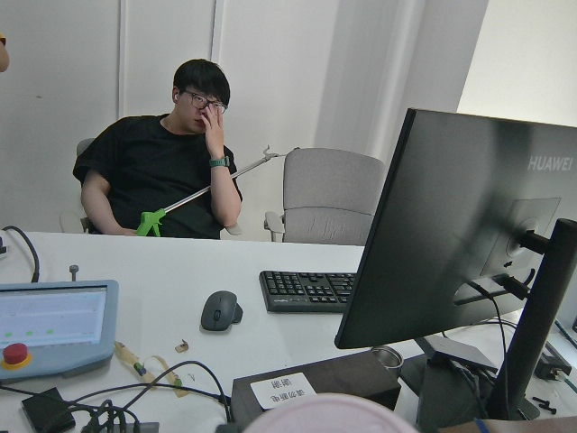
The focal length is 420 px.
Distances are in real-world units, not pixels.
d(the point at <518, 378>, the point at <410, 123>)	42 cm
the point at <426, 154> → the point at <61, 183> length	212 cm
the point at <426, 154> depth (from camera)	44 cm
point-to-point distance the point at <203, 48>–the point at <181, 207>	101 cm
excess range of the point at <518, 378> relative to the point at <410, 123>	17 cm
